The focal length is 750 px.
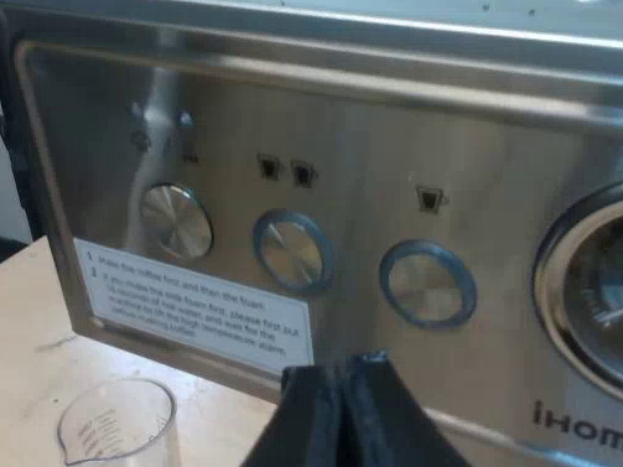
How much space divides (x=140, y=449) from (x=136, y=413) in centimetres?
4.0

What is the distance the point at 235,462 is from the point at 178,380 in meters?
0.089

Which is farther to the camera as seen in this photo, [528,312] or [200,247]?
[200,247]

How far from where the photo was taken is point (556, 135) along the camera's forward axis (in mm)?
120

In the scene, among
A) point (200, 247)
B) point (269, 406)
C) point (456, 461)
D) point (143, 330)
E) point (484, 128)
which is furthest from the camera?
point (269, 406)

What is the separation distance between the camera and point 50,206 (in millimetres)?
194

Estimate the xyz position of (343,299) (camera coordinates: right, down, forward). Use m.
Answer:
(0.007, 0.014, 0.159)

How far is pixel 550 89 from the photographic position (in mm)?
118

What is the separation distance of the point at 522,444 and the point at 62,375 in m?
0.450

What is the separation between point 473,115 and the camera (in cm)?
12.6

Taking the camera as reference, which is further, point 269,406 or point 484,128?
point 269,406

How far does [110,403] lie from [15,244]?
5.575 feet

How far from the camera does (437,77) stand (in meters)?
0.126

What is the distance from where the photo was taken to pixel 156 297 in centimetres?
19.1

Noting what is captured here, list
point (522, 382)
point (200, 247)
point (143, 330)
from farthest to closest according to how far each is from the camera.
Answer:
point (143, 330) > point (200, 247) > point (522, 382)

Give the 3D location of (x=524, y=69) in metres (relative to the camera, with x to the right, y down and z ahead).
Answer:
(0.033, -0.026, 0.119)

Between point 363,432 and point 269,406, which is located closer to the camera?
point 363,432

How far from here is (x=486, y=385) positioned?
0.152 m

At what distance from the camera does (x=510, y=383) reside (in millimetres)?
148

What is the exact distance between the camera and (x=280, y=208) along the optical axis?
0.156 m

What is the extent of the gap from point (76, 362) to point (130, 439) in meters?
0.202

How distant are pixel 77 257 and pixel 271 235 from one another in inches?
2.56

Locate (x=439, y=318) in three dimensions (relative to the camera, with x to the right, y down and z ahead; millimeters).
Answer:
(25, 17, 149)
